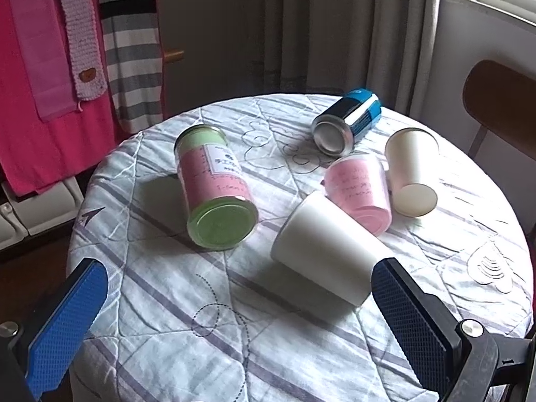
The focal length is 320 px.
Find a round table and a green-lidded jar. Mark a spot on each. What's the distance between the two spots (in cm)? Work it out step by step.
Round table: pixel (297, 372), depth ≈ 19.6 cm
Green-lidded jar: pixel (216, 188), depth ≈ 27.6 cm
Difference across the image ≈ 14.6 cm
Depth difference = 27.6 - 19.6 = 8.0 cm
Total distance = √(difference across the image² + depth difference²) = √(14.6² + 8.0²) = 16.6 cm
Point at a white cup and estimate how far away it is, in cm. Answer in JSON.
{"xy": [325, 255], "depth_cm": 22.8}
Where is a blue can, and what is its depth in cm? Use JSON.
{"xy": [348, 128], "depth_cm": 37.9}
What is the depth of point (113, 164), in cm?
41.8
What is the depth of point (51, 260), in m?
1.115
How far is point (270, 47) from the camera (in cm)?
130.6
